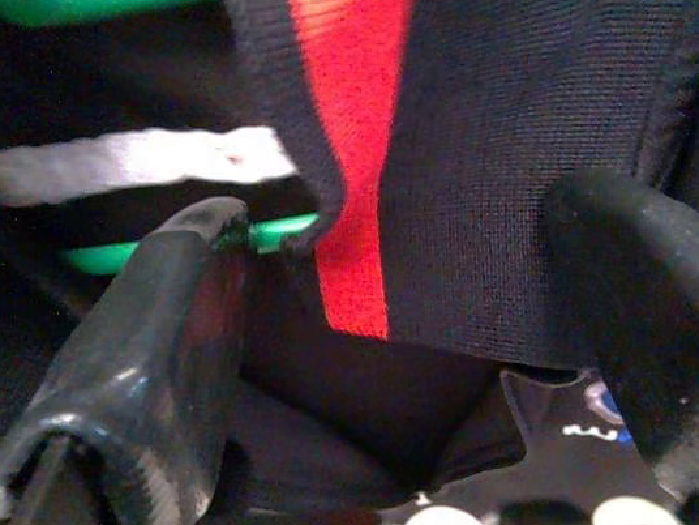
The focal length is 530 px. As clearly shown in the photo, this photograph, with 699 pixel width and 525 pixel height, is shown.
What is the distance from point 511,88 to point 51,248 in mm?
103

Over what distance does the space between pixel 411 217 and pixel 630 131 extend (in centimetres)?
4.3

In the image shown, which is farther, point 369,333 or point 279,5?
point 369,333

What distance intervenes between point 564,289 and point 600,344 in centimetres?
2.4

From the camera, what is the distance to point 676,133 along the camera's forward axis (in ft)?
0.307

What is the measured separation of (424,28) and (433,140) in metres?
0.022

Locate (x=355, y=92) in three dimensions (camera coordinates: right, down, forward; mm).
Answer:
(1, -27, 83)

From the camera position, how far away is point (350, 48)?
0.076 m

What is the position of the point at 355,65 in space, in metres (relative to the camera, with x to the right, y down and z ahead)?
(0.001, -0.030, 0.079)

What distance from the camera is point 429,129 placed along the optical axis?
0.324 feet

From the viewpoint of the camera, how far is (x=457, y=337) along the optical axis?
11.2 cm

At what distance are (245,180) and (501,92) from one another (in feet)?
0.172

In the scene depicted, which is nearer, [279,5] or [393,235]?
[279,5]

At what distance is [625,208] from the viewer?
7.3cm

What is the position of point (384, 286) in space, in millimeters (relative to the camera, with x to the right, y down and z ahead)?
(8, 5, 113)

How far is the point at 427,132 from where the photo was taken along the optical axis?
0.099 metres

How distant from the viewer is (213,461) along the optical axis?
0.066 meters

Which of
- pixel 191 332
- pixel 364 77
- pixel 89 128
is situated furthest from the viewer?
pixel 89 128

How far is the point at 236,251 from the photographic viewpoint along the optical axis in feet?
0.259

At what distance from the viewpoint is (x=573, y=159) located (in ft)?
0.310

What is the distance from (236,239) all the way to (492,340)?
5.9 centimetres

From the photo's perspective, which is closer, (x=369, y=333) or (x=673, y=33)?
(x=673, y=33)

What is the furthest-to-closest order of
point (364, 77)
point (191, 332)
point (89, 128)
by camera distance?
point (89, 128)
point (364, 77)
point (191, 332)
